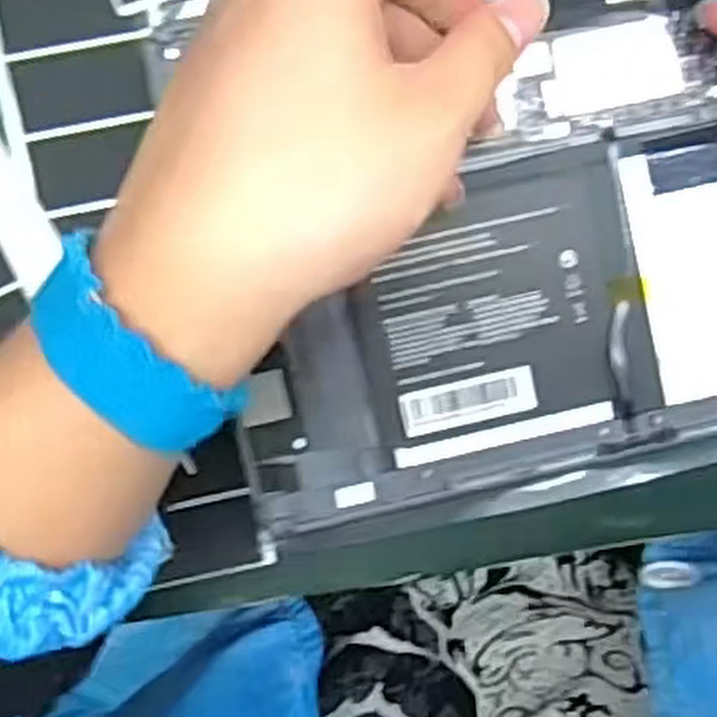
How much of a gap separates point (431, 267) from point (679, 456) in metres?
0.106

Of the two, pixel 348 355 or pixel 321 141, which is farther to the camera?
pixel 348 355

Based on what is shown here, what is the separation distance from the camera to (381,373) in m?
0.318

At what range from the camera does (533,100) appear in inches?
12.10

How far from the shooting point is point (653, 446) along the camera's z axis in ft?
1.057

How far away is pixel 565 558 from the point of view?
366mm

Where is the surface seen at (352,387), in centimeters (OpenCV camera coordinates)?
(-0.1, 0.9, 32.0)

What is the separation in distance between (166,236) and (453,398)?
0.139 meters

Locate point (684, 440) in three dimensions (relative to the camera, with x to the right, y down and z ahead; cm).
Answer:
(11.1, 2.7, 32.2)

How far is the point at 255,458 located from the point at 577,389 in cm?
10.8

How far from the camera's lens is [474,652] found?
33.2 centimetres

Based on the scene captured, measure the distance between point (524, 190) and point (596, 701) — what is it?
16.1 centimetres

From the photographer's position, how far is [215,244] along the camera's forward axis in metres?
0.206

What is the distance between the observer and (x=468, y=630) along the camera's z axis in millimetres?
341

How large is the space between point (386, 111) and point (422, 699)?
0.642 ft

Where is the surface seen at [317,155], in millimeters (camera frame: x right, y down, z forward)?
(-8, -45, 210)

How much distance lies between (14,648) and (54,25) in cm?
20.7

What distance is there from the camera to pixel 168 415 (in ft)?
0.673

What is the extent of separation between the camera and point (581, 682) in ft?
0.999

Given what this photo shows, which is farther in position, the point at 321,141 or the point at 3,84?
the point at 3,84
